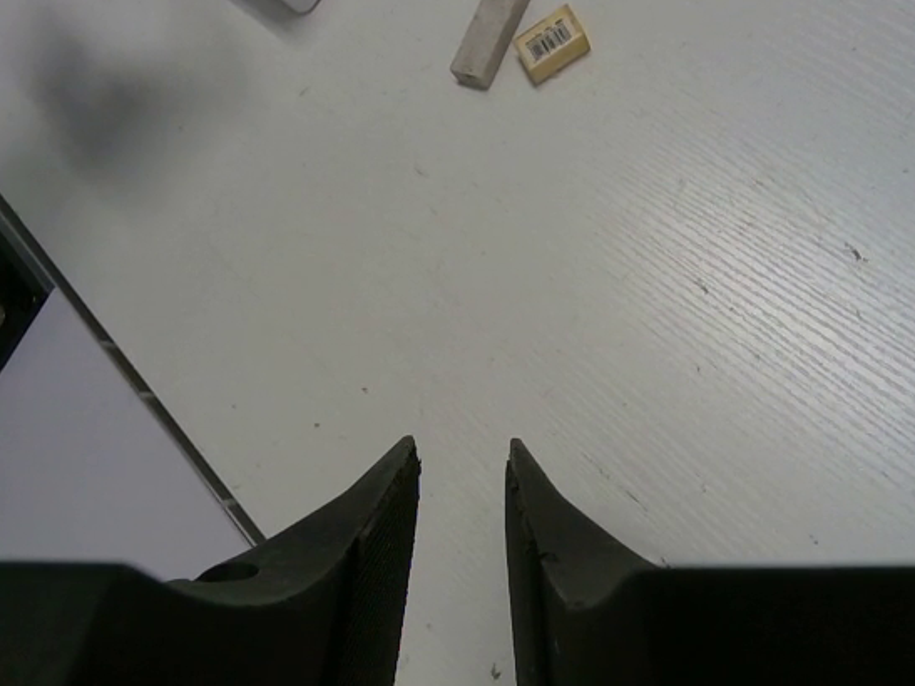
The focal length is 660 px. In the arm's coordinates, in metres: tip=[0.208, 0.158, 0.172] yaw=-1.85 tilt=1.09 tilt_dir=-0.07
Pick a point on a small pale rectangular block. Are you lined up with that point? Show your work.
Small pale rectangular block: at (489, 32)
Going straight down, the gripper lands at: (607, 471)
Gap right in the image ≈ -0.053 m
Gap up in the image ≈ 0.223 m
Image right, in the arm's axes = (cos(yaw), sin(yaw)) = (cos(-1.85), sin(-1.85)) = (-0.276, -0.961)
Image up, in the arm's axes = (-sin(yaw), cos(yaw)) = (0.961, -0.276)
Move = gap right · image right + gap up · image up = -0.053 · (-0.276, -0.961) + 0.223 · (0.961, -0.276) = (0.229, -0.011) m
New position = tip + move = (0.208, 0.158) + (0.229, -0.011) = (0.437, 0.147) m
Length of the move = √(0.229² + (-0.011)²) = 0.229 m
Lined up (within 0.02 m)? 0.229 ≥ 0.02, so no
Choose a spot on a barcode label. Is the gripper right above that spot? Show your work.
Barcode label: at (552, 44)
Going straight down, the gripper lands at: (607, 471)
Gap right in the image ≈ -0.019 m
Gap up in the image ≈ 0.207 m
Image right, in the arm's axes = (cos(yaw), sin(yaw)) = (cos(-1.85), sin(-1.85)) = (-0.276, -0.961)
Image up, in the arm's axes = (-sin(yaw), cos(yaw)) = (0.961, -0.276)
Move = gap right · image right + gap up · image up = -0.019 · (-0.276, -0.961) + 0.207 · (0.961, -0.276) = (0.204, -0.039) m
New position = tip + move = (0.208, 0.158) + (0.204, -0.039) = (0.412, 0.119) m
Length of the move = √(0.204² + (-0.039)²) = 0.208 m
Lined up (within 0.02 m)? 0.208 ≥ 0.02, so no
